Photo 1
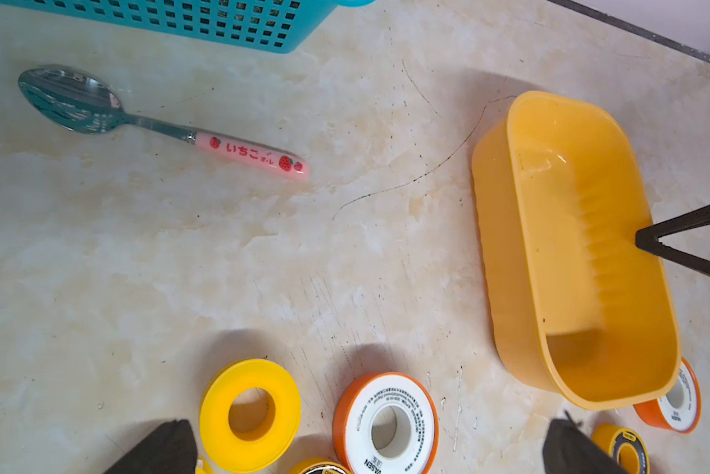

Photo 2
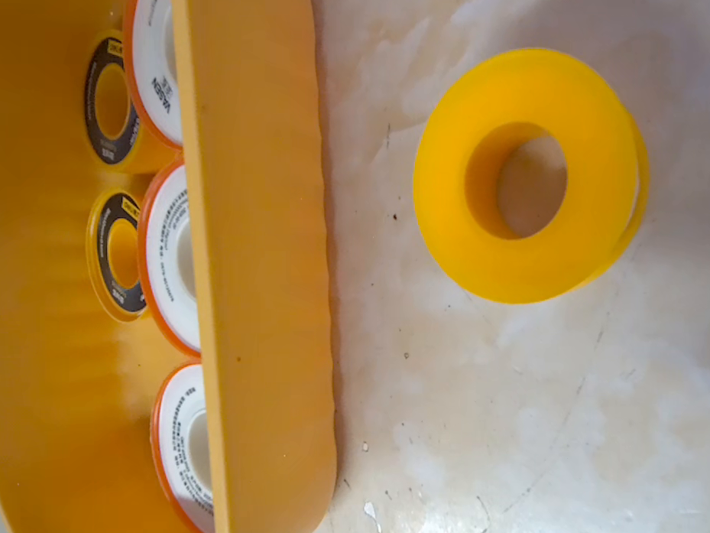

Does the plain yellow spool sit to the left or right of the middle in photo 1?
left
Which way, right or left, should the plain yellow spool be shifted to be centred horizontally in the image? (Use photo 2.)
left
